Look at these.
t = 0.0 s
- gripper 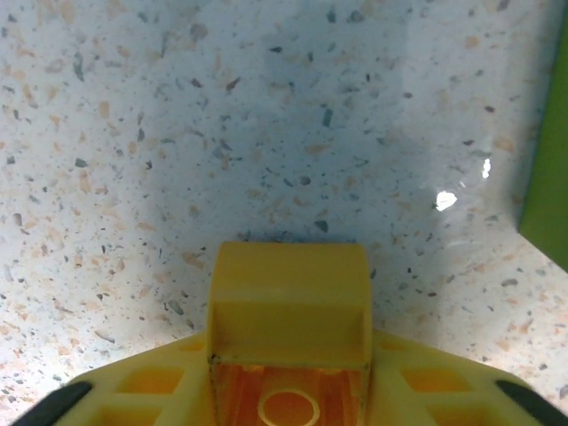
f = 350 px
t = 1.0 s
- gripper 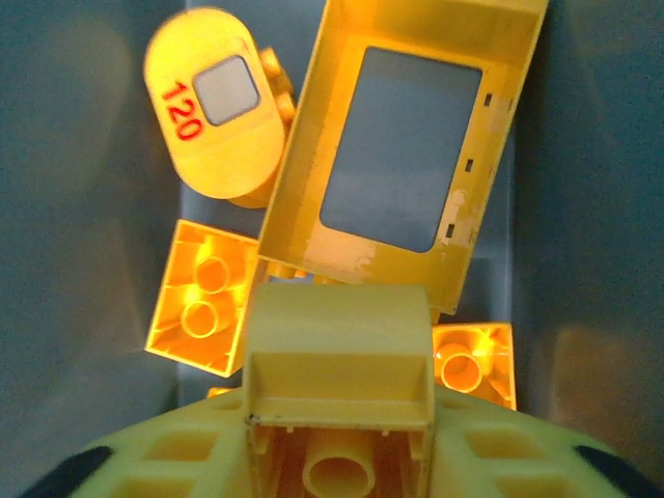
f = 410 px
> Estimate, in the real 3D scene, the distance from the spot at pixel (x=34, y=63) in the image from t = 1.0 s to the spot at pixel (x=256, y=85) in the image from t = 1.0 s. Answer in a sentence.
The spot at pixel (x=34, y=63) in the image from t = 1.0 s and the spot at pixel (x=256, y=85) in the image from t = 1.0 s sit about 5.8 centimetres from each other.
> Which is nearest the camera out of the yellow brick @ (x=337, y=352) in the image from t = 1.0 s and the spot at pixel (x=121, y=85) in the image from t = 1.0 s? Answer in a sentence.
Of the yellow brick @ (x=337, y=352) in the image from t = 1.0 s and the spot at pixel (x=121, y=85) in the image from t = 1.0 s, the lower depth value goes to the yellow brick @ (x=337, y=352) in the image from t = 1.0 s.
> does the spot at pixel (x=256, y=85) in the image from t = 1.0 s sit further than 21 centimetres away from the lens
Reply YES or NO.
NO
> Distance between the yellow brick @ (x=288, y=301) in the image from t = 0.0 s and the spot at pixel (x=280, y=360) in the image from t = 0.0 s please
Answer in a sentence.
The 3D distance between the yellow brick @ (x=288, y=301) in the image from t = 0.0 s and the spot at pixel (x=280, y=360) in the image from t = 0.0 s comes to 1.2 centimetres.
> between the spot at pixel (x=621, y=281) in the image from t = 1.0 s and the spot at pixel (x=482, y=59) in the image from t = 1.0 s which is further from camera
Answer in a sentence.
Of the spot at pixel (x=621, y=281) in the image from t = 1.0 s and the spot at pixel (x=482, y=59) in the image from t = 1.0 s, the more distant from the viewpoint is the spot at pixel (x=482, y=59) in the image from t = 1.0 s.
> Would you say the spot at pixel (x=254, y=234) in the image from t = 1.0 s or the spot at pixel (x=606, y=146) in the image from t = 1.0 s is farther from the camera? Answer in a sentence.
Of the spot at pixel (x=254, y=234) in the image from t = 1.0 s and the spot at pixel (x=606, y=146) in the image from t = 1.0 s, the camera is farther from the spot at pixel (x=254, y=234) in the image from t = 1.0 s.
